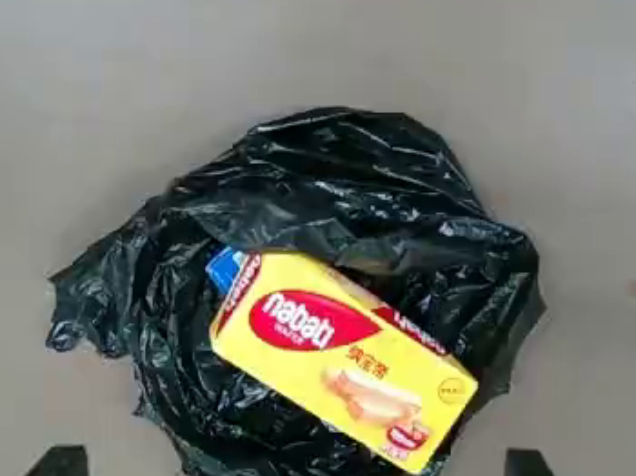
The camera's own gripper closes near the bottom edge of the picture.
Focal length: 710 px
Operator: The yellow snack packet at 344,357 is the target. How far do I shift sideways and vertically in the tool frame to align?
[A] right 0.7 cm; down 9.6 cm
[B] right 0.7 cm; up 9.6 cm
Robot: A
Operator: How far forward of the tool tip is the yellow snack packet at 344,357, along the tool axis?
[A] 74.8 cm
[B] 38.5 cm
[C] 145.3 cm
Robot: B
